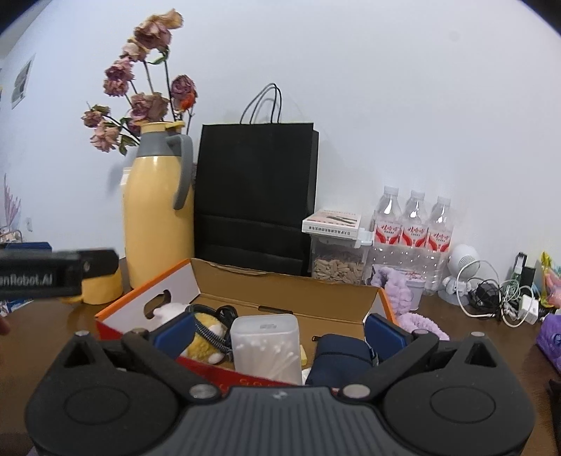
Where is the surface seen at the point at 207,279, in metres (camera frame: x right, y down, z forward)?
(-0.127, 0.046, 0.440)

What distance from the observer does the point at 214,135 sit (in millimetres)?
502

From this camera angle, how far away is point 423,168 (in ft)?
1.635

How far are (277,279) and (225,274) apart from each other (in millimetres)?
89

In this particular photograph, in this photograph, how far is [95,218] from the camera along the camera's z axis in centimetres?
79.5

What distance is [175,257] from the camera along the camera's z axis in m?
0.440

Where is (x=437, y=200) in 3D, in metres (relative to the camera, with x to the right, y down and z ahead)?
(0.345, -0.116, 0.492)

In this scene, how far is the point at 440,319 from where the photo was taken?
42.9 centimetres

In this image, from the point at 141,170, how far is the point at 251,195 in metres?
0.220

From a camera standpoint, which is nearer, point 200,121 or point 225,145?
point 225,145

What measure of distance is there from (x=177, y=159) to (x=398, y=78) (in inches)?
19.94

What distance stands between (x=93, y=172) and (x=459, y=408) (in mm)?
1066

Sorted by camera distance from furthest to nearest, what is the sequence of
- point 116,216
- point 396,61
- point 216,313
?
point 116,216, point 396,61, point 216,313

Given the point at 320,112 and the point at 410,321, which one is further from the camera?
the point at 320,112

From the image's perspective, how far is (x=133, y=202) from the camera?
0.393 m

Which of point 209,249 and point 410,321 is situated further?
point 209,249

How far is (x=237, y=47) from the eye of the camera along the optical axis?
0.513m

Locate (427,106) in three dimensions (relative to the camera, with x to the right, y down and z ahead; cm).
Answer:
(33.2, -33.1, 45.2)

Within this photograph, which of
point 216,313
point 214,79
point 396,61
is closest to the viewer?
point 216,313

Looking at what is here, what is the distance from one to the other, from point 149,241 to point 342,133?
0.452 m

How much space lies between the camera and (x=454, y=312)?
0.450m

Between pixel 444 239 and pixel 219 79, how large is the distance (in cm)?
66.3

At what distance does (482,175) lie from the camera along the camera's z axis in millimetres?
457
